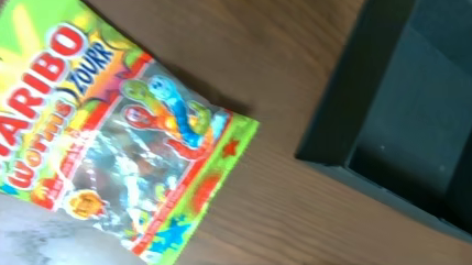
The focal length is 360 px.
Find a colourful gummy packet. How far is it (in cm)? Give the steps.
Position in the image: (72, 127)
Edges: (38, 204), (139, 47)
Apparent span = √((139 - 38)² + (204 - 47)²) = 187 px
Real span ≈ 13.1 cm
Distance = focal length · real span / apparent span = 360 · 13.1 / 187 = 25.2 cm
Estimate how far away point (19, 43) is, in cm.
23.0
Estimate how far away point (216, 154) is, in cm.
27.8
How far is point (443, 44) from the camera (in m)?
0.372
